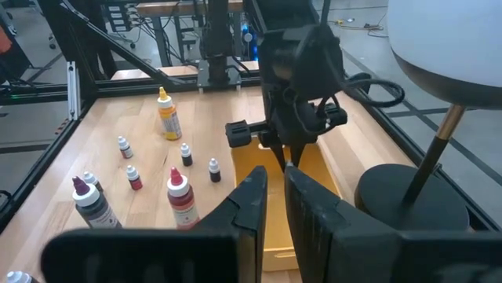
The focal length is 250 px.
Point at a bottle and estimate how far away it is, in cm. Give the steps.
Position in the image: (168, 113)
Edge pixels: (162, 87), (174, 139)
Apparent size = √((174 − 162)² + (139 − 87)²) = 53 px
Actual size ≈ 11.4 cm
Depth = focal length × actual size ÷ apparent size = 250 × 11.4 ÷ 53 = 53.8 cm
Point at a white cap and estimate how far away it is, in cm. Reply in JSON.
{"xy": [185, 148], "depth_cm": 48.9}
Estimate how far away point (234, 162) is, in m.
0.415
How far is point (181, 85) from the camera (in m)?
0.726
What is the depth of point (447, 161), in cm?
169.5
